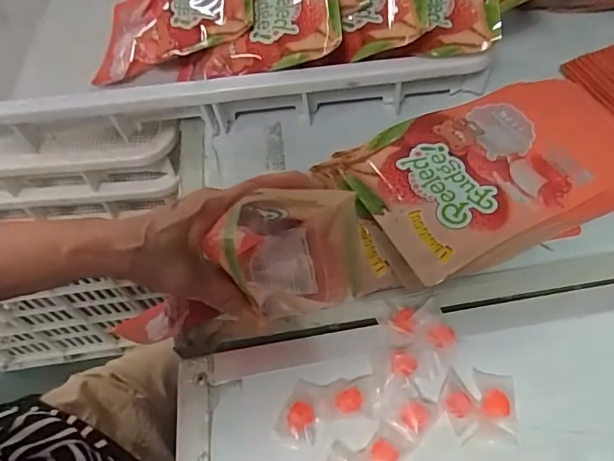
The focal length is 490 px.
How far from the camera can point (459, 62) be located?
498mm

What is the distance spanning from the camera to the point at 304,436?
36.8cm

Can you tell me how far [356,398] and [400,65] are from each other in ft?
1.10

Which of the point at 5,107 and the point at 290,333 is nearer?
the point at 290,333

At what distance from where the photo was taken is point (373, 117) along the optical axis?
0.59m

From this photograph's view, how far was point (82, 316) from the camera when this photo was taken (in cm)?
104.5

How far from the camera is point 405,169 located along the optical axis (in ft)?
1.52

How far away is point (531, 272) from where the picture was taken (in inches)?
16.94

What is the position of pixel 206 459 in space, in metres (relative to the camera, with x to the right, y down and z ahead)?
(-0.075, 0.174, 0.373)

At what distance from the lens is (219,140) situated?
579 mm

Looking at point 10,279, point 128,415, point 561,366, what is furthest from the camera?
point 128,415

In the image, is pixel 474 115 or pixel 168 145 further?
pixel 168 145

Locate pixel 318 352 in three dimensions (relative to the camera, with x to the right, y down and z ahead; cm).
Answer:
(1.1, 10.4, 41.3)

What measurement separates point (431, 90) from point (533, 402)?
1.182 ft

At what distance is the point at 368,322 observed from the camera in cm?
42.2

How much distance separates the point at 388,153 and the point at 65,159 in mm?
402

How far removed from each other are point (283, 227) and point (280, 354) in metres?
0.12

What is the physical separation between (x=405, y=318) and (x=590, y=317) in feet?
0.53

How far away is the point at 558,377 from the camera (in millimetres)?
374

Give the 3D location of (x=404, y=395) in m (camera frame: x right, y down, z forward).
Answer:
(0.077, 0.129, 0.373)

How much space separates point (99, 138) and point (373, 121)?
14.71 inches

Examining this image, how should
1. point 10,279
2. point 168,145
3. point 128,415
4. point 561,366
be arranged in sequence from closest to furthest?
point 10,279
point 561,366
point 128,415
point 168,145
